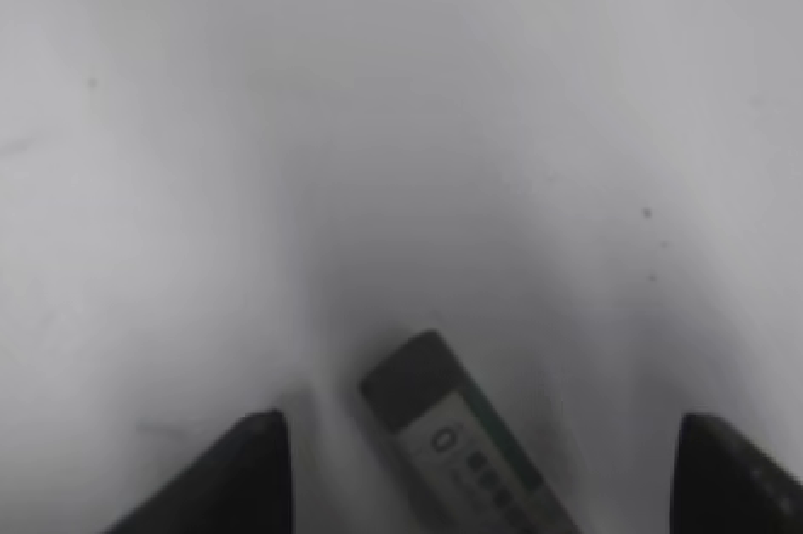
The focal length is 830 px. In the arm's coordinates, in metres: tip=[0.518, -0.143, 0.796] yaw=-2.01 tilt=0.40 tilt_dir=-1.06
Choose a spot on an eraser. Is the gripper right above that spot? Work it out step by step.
Eraser: at (494, 522)
Spot straight below the gripper: (451, 456)
Offset right in the picture ~ 0.007 m
Offset up in the picture ~ -0.011 m
Picture right, in the arm's axes = (cos(yaw), sin(yaw)) = (cos(-2.01), sin(-2.01)) = (-0.425, -0.905)
Picture up, in the arm's axes = (-sin(yaw), cos(yaw)) = (0.905, -0.425)
Move = offset right * picture right + offset up * picture up = 0.007 * (-0.425, -0.905) + (-0.011) * (0.905, -0.425) = (-0.013, -0.002) m
New position = tip + move = (0.518, -0.143) + (-0.013, -0.002) = (0.505, -0.145) m
Distance to move = sqrt((-0.013)**2 + (-0.002)**2) = 0.013 m
Lined up (within 0.02 m)? 0.013 < 0.02, so yes
